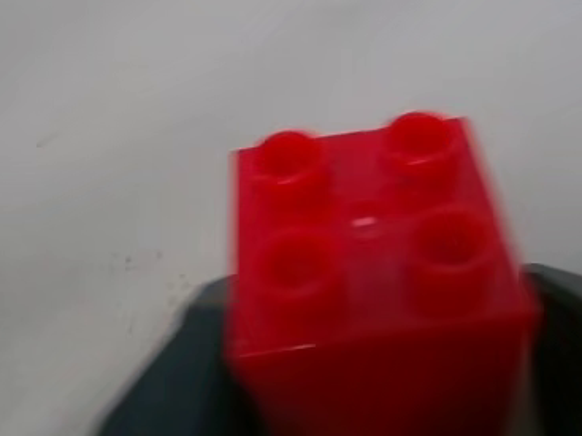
**Question:** Quick one: depth of the red cube at [376, 290] (centimeters)?
**Answer:** 6.9 cm

**Question:** I want to know how far the surface at [505, 268] is from the camera. (in centimeters)
**Answer:** 6.8 cm

**Question:** Find the depth of the surface at [119, 314]. (in centimeters)
**Answer:** 10.6 cm

